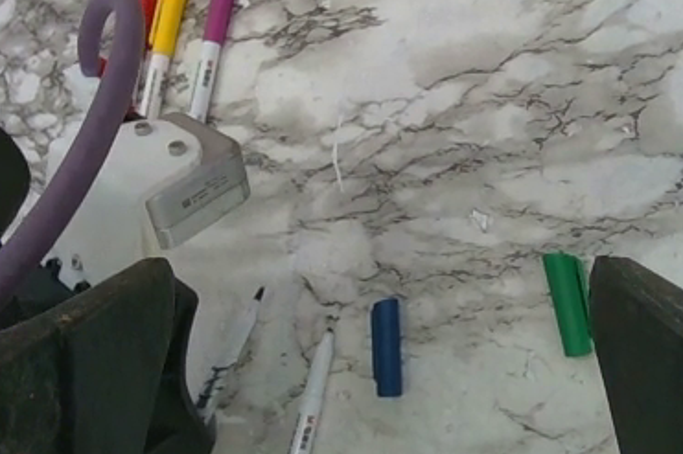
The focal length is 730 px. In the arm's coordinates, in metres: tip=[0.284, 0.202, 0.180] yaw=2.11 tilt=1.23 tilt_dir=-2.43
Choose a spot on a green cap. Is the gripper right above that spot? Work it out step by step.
Green cap: pixel (564, 267)
Where the gripper would land: (566, 336)
Error right in the image: about 0.002 m
Error up in the image: about 0.027 m
Image right, in the arm's axes = (cos(yaw), sin(yaw)) = (cos(2.11), sin(2.11)) = (-0.513, 0.858)
Image up, in the arm's axes = (-sin(yaw), cos(yaw)) = (-0.858, -0.513)
Move = error right * image right + error up * image up = 0.002 * (-0.513, 0.858) + 0.027 * (-0.858, -0.513) = (-0.024, -0.012) m
Target = tip + move = (0.284, 0.202) + (-0.024, -0.012) = (0.260, 0.190) m
Length of the move = sqrt((-0.024)^2 + (-0.012)^2) = 0.027 m
Lined up (within 0.02 m)? 0.027 >= 0.02, so no
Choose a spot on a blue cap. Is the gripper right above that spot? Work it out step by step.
Blue cap: pixel (383, 317)
Where the gripper would land: (566, 336)
Error right in the image: about -0.078 m
Error up in the image: about 0.013 m
Image right, in the arm's axes = (cos(yaw), sin(yaw)) = (cos(2.11), sin(2.11)) = (-0.513, 0.858)
Image up, in the arm's axes = (-sin(yaw), cos(yaw)) = (-0.858, -0.513)
Move = error right * image right + error up * image up = -0.078 * (-0.513, 0.858) + 0.013 * (-0.858, -0.513) = (0.029, -0.074) m
Target = tip + move = (0.284, 0.202) + (0.029, -0.074) = (0.313, 0.128) m
Length of the move = sqrt(0.029^2 + (-0.074)^2) = 0.079 m
Lined up (within 0.02 m)? 0.079 >= 0.02, so no
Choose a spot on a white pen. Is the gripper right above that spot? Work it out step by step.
White pen: pixel (245, 322)
Where the gripper would land: (566, 336)
Error right in the image: about -0.158 m
Error up in the image: about 0.016 m
Image right, in the arm's axes = (cos(yaw), sin(yaw)) = (cos(2.11), sin(2.11)) = (-0.513, 0.858)
Image up, in the arm's axes = (-sin(yaw), cos(yaw)) = (-0.858, -0.513)
Move = error right * image right + error up * image up = -0.158 * (-0.513, 0.858) + 0.016 * (-0.858, -0.513) = (0.067, -0.144) m
Target = tip + move = (0.284, 0.202) + (0.067, -0.144) = (0.351, 0.058) m
Length of the move = sqrt(0.067^2 + (-0.144)^2) = 0.159 m
Lined up (within 0.02 m)? 0.159 >= 0.02, so no
